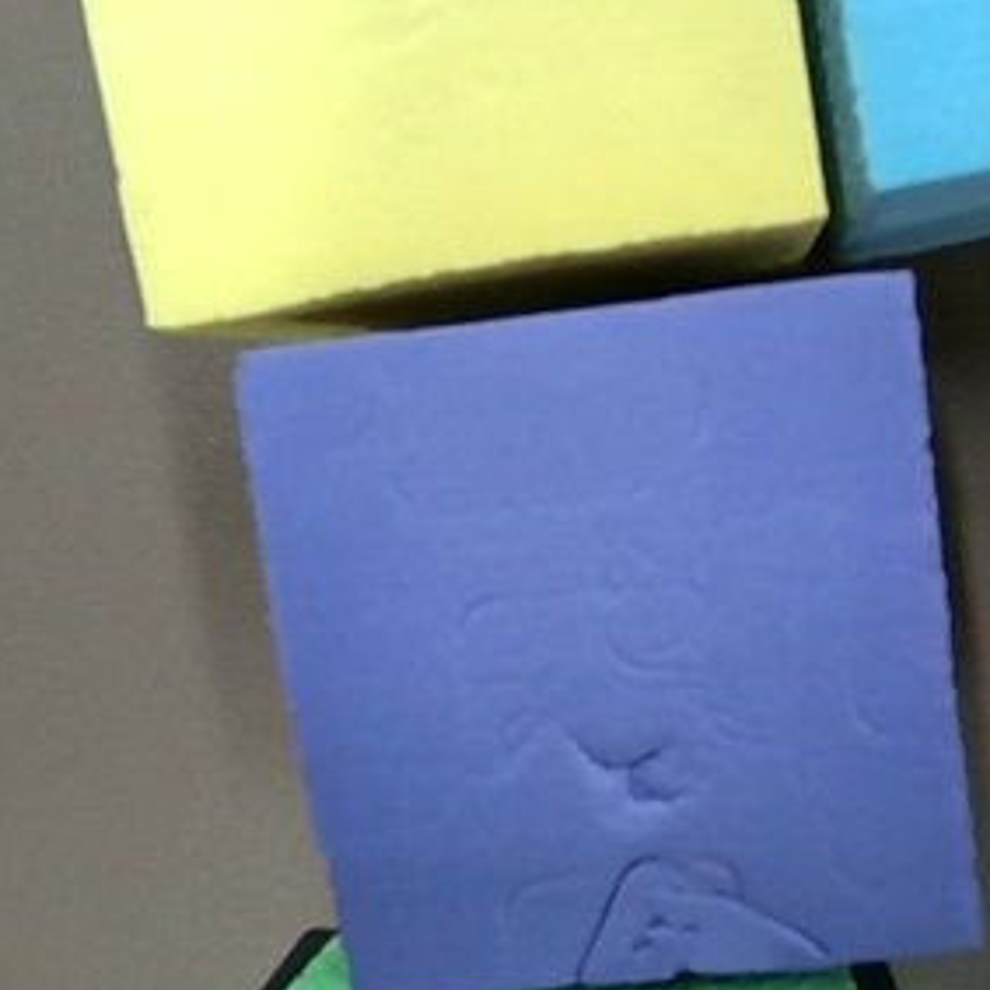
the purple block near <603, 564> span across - 5.9 cm.
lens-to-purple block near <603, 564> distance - 11.9 cm.
